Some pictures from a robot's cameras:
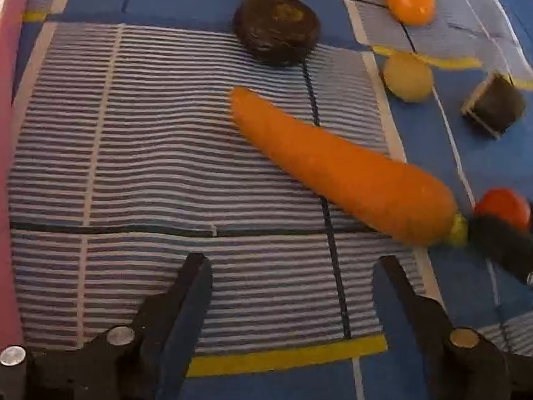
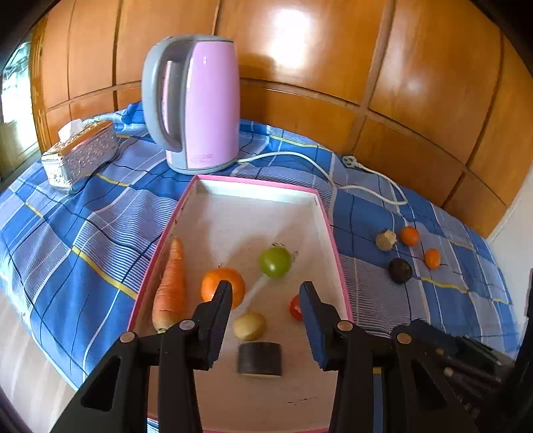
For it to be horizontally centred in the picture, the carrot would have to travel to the right.
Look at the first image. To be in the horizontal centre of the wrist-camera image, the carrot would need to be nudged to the left.
